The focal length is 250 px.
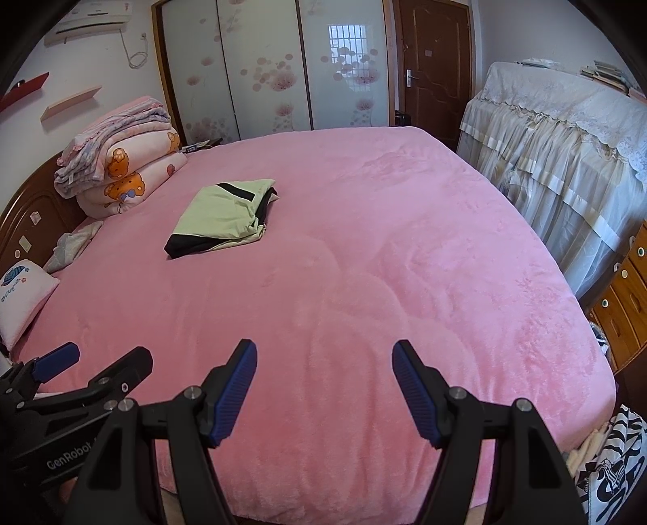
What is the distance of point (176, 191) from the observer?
35.18 inches

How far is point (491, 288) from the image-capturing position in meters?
0.370

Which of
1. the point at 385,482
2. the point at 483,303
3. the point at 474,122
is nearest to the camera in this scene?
the point at 385,482

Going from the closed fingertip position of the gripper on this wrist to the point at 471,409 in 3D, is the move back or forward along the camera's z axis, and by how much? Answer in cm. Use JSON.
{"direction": "back", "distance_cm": 6.4}

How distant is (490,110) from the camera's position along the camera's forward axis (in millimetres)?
1028

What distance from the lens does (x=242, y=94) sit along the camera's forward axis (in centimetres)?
160.1

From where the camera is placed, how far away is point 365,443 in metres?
0.240

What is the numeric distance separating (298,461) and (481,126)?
1.873 metres

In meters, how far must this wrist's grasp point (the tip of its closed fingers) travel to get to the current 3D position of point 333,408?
0.192

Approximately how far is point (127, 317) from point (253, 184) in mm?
488

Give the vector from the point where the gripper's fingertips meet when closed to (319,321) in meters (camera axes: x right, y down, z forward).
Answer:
(-0.010, 0.028, 0.240)

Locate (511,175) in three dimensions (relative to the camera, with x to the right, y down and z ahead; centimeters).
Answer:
(96.5, -53.0, 92.7)

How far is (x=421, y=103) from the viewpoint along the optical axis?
6.511 feet

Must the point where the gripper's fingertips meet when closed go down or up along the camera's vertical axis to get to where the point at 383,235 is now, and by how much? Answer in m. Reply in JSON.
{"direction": "up", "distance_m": 0.125}

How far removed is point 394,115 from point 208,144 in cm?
157.7

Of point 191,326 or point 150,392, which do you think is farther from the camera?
point 191,326

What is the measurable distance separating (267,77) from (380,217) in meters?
1.894

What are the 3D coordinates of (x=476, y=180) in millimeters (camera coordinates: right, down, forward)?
(504, -324, 662)

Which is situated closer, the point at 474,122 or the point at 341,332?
the point at 341,332

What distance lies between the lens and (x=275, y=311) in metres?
0.390

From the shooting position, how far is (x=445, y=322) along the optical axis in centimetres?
34.1

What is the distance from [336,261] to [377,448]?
32.2 cm

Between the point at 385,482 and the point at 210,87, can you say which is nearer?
the point at 385,482

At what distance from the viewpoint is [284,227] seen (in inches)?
21.89

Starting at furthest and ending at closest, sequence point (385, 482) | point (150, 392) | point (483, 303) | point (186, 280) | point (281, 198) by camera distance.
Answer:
1. point (281, 198)
2. point (186, 280)
3. point (483, 303)
4. point (150, 392)
5. point (385, 482)

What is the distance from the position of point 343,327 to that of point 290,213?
0.358m

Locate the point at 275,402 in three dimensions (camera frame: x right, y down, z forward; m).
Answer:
(-0.064, 0.160, 0.286)
